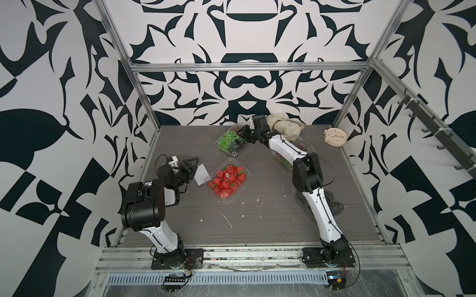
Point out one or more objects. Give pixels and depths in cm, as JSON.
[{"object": "strawberry clamshell box", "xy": [231, 177], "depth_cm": 90.7}]
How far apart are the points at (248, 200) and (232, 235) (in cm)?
17.4
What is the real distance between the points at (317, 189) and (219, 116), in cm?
77.1
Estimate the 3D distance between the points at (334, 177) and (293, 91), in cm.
62.2
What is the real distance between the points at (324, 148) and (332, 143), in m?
0.06
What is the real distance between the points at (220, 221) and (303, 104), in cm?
82.1
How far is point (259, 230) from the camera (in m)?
0.83
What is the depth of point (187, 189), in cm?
84.7
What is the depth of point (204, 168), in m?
1.02
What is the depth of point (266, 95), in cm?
110.3
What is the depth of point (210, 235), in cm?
81.2
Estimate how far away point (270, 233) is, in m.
0.83
